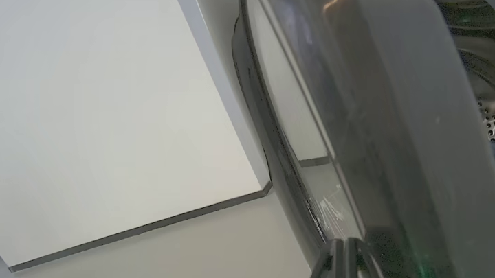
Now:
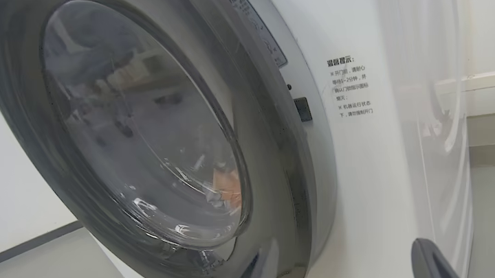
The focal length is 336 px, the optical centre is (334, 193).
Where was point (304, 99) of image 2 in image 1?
out of view
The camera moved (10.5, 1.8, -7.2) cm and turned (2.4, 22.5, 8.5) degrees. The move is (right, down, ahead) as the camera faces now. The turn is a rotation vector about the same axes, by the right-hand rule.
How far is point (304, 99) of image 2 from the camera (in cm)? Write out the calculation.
Same point in image 1: out of view, so can't triangulate
Depth by eye ≈ 28.7 cm
